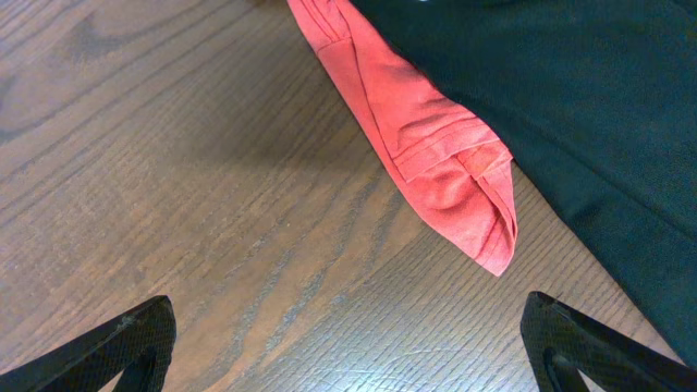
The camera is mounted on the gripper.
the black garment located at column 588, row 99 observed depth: 224 millimetres
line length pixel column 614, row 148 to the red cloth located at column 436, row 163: 115 millimetres
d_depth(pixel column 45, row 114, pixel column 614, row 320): 47 millimetres
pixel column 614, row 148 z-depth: 220 millimetres
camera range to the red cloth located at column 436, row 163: 214 millimetres
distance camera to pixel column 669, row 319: 208 millimetres
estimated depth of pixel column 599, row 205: 218 millimetres
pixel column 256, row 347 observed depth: 227 millimetres
